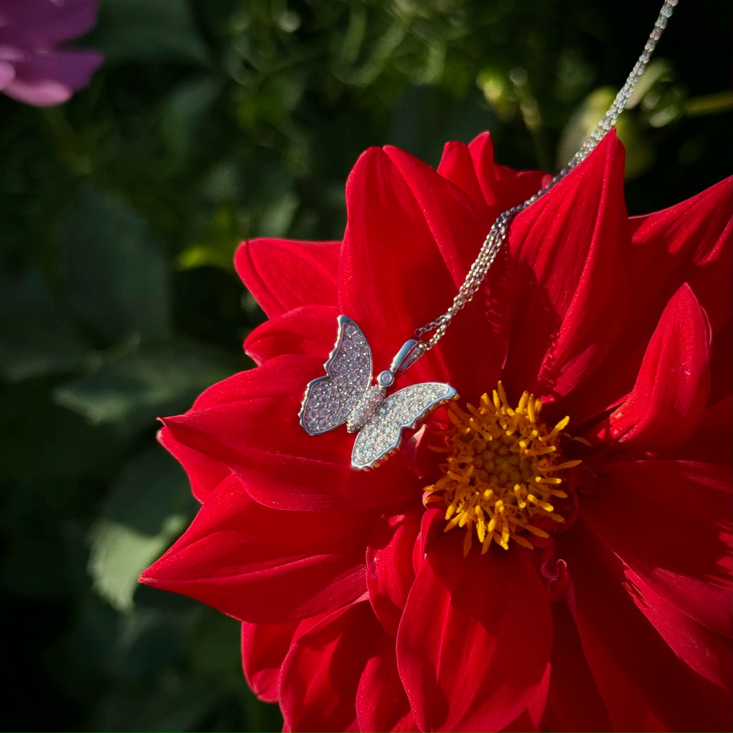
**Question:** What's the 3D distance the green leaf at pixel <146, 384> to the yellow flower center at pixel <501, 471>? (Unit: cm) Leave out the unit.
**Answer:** 6.8

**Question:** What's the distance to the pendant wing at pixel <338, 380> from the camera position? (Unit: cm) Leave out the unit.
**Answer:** 14.5

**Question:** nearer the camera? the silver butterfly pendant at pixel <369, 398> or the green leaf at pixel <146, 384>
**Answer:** silver butterfly pendant

